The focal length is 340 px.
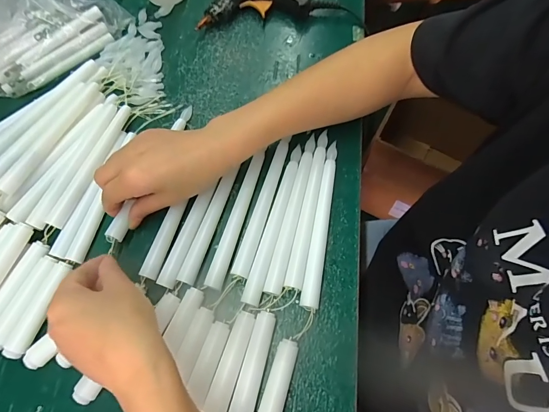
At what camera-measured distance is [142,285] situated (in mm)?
319

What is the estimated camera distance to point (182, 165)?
0.971 feet

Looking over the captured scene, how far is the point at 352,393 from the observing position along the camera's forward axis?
289 millimetres

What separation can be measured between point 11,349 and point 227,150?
0.26 metres

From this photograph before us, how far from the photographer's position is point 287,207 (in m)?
0.35

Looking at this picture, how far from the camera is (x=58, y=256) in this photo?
12.77 inches

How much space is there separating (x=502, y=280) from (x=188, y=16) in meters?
0.46

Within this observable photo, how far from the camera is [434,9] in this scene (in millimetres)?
1047

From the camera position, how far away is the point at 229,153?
307mm

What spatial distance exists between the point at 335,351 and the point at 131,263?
20.9cm

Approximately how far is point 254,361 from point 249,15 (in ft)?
1.35

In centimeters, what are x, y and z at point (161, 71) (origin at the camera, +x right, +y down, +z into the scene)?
(-13.8, -16.4, 41.4)

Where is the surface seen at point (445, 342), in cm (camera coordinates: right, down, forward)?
(15.0, 12.0, 30.7)

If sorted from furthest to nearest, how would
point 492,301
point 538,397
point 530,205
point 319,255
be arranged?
point 319,255
point 492,301
point 530,205
point 538,397

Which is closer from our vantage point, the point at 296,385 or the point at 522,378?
the point at 522,378

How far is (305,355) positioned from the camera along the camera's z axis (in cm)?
30.2

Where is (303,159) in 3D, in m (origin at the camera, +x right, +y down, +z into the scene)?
(0.030, -0.048, 0.359)

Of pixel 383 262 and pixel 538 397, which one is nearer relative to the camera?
pixel 538 397

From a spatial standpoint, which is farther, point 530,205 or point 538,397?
point 530,205

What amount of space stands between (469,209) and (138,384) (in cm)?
32.4

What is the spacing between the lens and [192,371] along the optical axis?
27.7 centimetres

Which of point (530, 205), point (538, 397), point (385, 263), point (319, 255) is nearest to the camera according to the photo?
point (538, 397)

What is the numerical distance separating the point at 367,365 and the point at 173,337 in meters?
0.38
